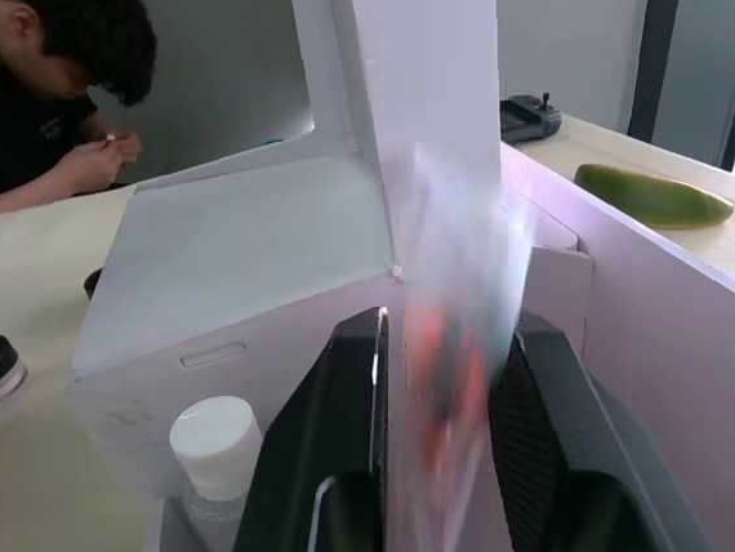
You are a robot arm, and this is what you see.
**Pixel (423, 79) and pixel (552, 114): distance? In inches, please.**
Around 22.6in

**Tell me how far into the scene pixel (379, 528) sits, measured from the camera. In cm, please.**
Around 6.0cm

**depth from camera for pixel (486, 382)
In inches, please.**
Around 3.0in

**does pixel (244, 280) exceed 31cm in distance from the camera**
Nope

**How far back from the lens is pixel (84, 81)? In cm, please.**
Around 84.8cm

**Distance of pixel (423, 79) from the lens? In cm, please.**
Around 14.0cm

